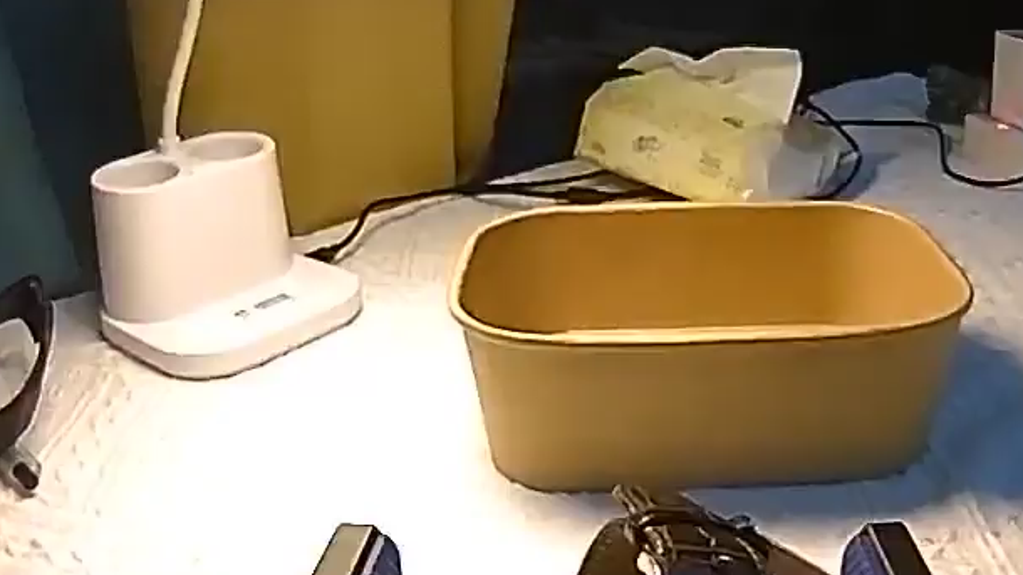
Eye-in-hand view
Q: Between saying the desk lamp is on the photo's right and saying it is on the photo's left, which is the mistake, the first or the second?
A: The first.
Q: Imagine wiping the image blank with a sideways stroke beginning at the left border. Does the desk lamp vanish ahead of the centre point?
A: Yes.
